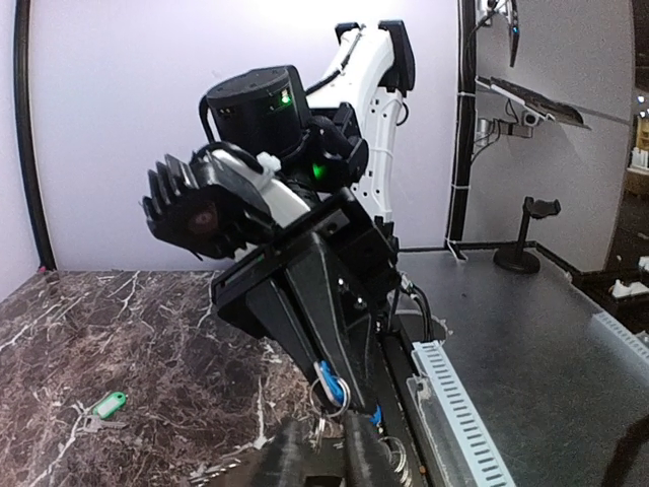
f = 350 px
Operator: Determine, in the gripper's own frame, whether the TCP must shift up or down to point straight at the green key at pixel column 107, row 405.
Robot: Down
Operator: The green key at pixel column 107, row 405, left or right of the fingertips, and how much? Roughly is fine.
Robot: Left by 250 millimeters
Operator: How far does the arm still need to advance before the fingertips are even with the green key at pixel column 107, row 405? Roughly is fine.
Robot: About 162 millimeters
